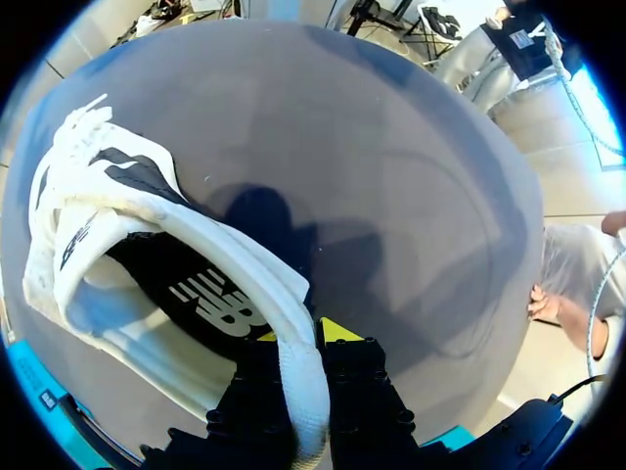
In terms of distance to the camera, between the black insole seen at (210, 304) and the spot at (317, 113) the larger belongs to the spot at (317, 113).
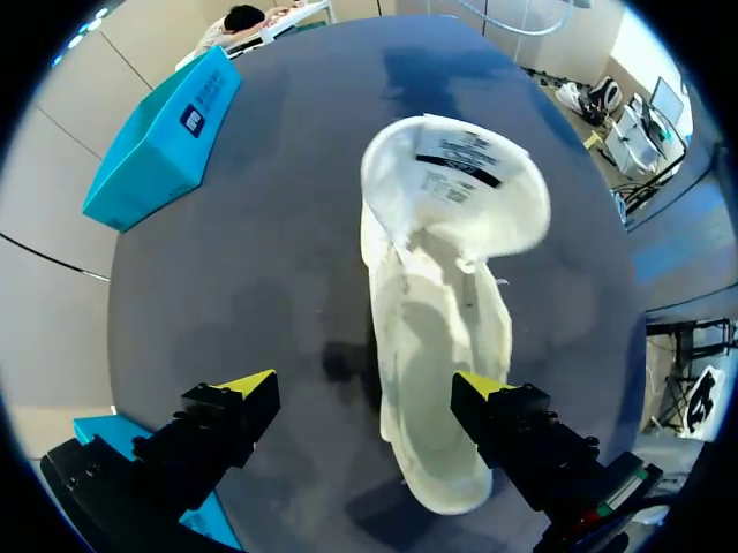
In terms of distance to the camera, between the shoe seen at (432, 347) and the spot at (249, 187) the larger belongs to the spot at (249, 187).
